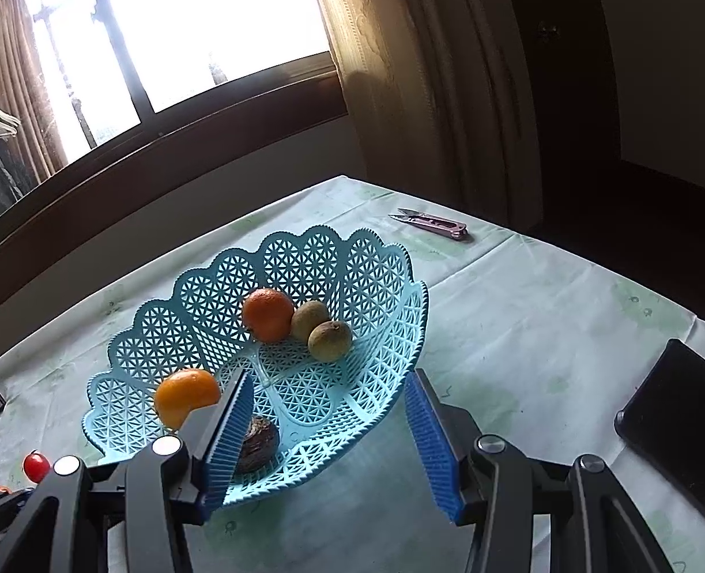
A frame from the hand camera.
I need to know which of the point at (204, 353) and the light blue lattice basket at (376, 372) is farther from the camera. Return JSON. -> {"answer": "point at (204, 353)"}
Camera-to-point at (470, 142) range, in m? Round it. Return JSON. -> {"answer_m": 0.77}
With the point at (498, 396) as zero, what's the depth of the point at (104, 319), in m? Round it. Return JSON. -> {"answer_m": 0.20}
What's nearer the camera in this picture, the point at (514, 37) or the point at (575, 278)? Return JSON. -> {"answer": "point at (575, 278)"}
